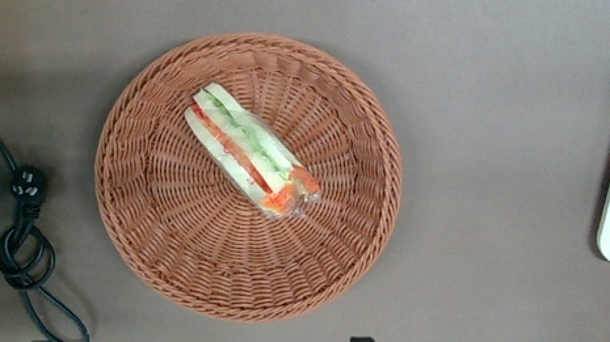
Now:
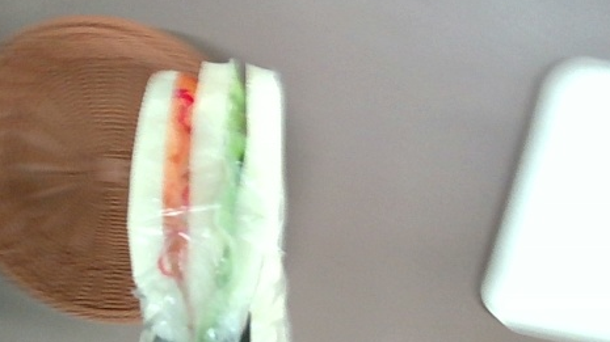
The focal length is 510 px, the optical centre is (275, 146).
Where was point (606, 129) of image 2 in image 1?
out of view
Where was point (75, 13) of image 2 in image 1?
[199, 32]
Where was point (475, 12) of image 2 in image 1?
out of view
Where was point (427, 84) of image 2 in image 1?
[533, 57]
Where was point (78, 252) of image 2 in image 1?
[220, 259]
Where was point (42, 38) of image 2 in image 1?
[186, 60]
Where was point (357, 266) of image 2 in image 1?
[480, 233]
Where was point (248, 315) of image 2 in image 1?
moved
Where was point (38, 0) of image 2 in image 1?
[162, 24]
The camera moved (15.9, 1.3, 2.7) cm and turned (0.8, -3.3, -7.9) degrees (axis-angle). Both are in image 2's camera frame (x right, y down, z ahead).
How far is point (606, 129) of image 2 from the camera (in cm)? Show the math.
In image 1: out of view, so can't triangulate
Depth ≈ 46.3 cm
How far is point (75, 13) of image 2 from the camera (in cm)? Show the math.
In image 1: (199, 32)
Lens distortion: small
Without the rotation = (199, 32) rotated by (-0.8, 3.3, 7.9) degrees = (245, 33)
Disparity in x = 245 - 75 = 170 px
Pixels from centre = 245 - 275 = -30 px
Depth = (focal length · move right - pixels from centre · move ahead) / disparity = (510 · 15.9 - (-30) · 2.7) / 170 = (8109 - (-81)) / 170 = 8190 / 170 = 48.2 cm
